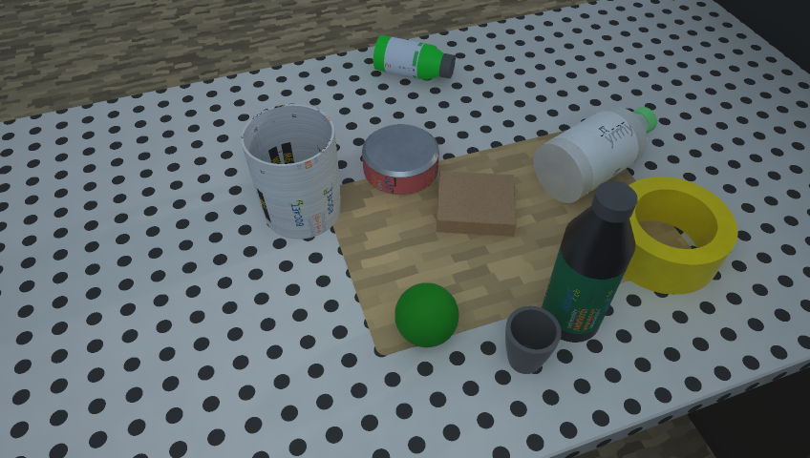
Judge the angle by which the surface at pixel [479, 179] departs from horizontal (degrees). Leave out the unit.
0
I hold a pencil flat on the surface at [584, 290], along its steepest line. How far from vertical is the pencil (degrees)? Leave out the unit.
0
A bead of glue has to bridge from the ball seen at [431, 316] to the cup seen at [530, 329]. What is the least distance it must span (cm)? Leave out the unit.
4
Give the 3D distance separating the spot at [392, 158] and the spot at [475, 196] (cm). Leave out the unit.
10
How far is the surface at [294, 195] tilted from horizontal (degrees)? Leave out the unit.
89
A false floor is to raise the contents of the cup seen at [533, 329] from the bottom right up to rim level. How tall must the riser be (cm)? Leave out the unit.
5
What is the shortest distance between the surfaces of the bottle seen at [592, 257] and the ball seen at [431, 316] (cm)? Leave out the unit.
8
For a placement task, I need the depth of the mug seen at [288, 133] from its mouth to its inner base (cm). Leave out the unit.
10
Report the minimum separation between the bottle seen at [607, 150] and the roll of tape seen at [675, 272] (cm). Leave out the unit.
3
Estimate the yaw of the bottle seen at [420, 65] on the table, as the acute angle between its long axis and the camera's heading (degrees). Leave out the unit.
71
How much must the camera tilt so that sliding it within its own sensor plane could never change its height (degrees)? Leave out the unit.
40
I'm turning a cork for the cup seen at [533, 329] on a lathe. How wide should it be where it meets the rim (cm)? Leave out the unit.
4
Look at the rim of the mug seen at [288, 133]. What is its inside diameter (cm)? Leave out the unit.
8
